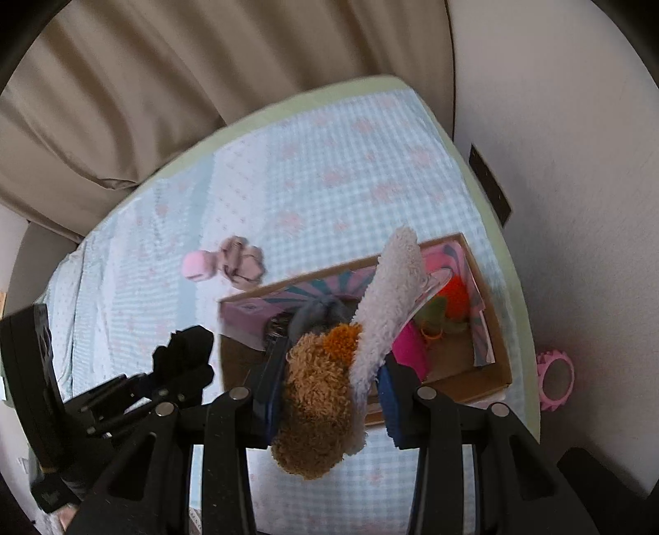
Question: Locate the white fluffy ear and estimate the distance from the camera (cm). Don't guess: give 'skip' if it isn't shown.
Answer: [389, 296], 11.1 cm

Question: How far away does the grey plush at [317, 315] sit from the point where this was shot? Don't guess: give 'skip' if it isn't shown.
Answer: The camera sees the grey plush at [317, 315] at a depth of 28.7 cm.

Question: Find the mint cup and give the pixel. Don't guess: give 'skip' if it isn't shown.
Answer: skip

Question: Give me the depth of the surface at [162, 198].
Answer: The range from the camera to the surface at [162, 198] is 60.2 cm.

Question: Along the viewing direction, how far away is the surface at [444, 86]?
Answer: The z-distance from the camera to the surface at [444, 86] is 50.9 cm.

